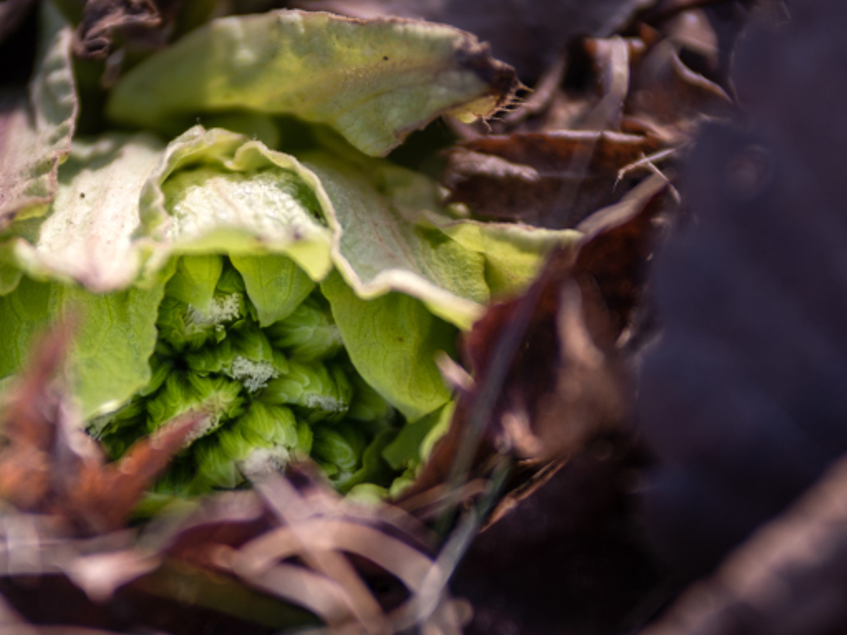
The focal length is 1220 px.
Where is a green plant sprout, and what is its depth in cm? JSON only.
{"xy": [169, 264], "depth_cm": 10.3}
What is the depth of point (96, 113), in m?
0.116
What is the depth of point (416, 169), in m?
0.118
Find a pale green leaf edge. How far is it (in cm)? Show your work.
Location: (319, 75)
Edge pixels: (118, 82), (514, 75)
Size in the image = sqrt((514 - 118)^2 + (82 - 75)^2) = 396 px
Actual size ≈ 3.5 cm
Distance = focal length * actual size / size in the image = 1220 * 3.5 / 396 = 10.8 cm
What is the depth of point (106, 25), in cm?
10.6
